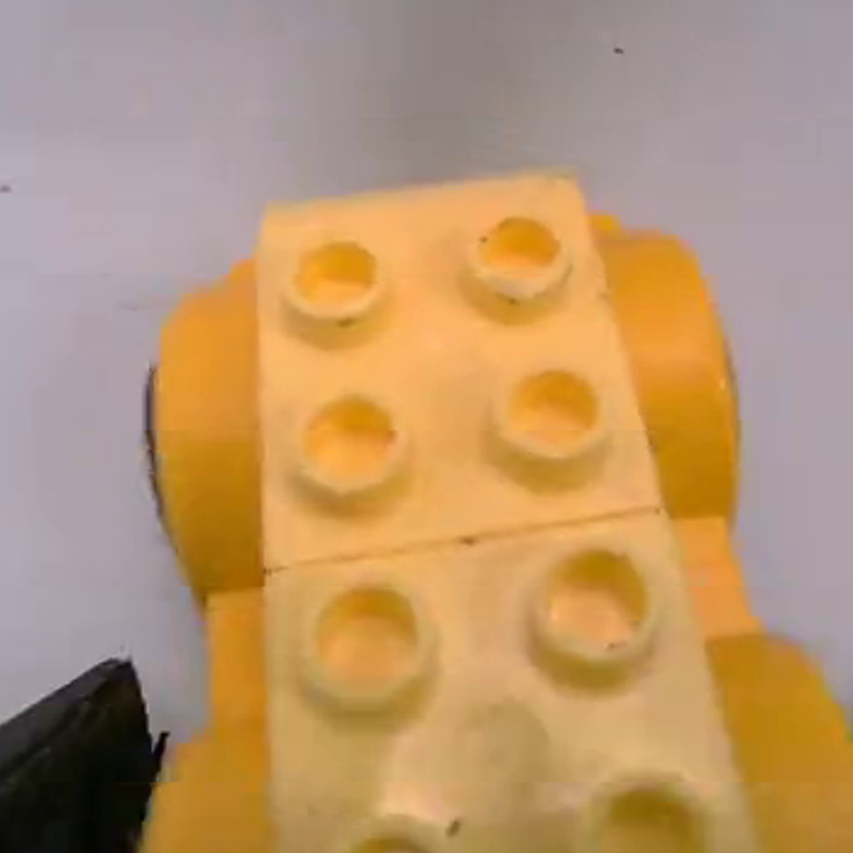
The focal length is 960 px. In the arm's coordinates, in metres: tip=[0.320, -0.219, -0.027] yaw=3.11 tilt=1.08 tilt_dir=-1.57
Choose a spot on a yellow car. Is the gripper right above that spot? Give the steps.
Yellow car: pixel (482, 536)
Where the gripper would land: (529, 707)
Offset right in the picture ≈ -0.002 m
Offset up in the picture ≈ 0.004 m
Picture right, in the arm's axes = (cos(yaw), sin(yaw)) = (cos(3.11), sin(3.11)) = (-1.000, 0.032)
Picture up, in the arm's axes = (-sin(yaw), cos(yaw)) = (-0.032, -1.000)
Move = offset right * picture right + offset up * picture up = -0.002 * (-1.000, 0.032) + 0.004 * (-0.032, -1.000) = (0.002, -0.004) m
Target = tip + move = (0.320, -0.219) + (0.002, -0.004) = (0.322, -0.223) m
Length of the move = sqrt(0.002^2 + (-0.004)^2) = 0.004 m
Lined up (within 0.02 m)? 0.004 < 0.02, so yes
